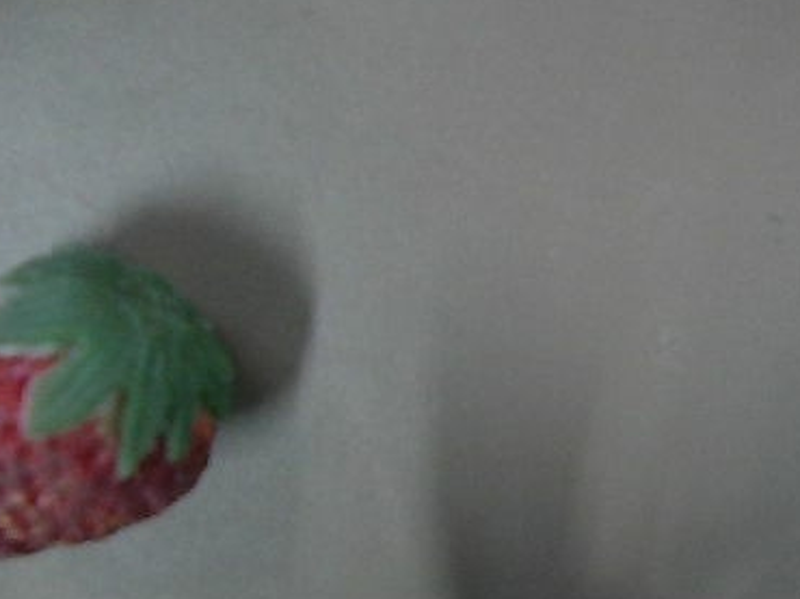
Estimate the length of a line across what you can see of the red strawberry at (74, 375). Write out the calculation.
Physical span ≈ 3.3 cm
Opposite edges: (62, 251), (90, 539)
Apparent span = √((90 - 62)² + (539 - 251)²) = 289 px
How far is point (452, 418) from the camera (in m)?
0.139
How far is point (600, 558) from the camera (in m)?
0.148
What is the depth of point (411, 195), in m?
0.127
